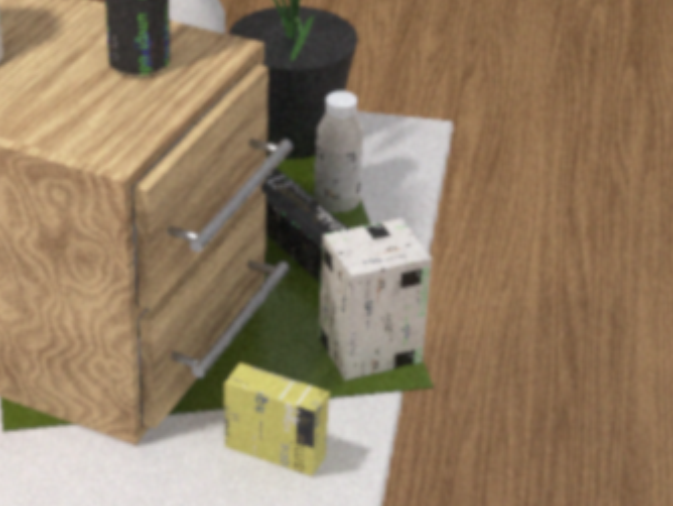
Q1. Camera-to-box near <373, 297> range? [feet] Format: JSON
A1. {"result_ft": 4.8}

Q2. How far back from the lens is the bottle near <339, 154>? [feet] Format: JSON
A2. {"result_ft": 5.5}

Q3. Report the depth value at the spot at pixel <345, 109>. [feet] Format: JSON
A3. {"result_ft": 5.4}

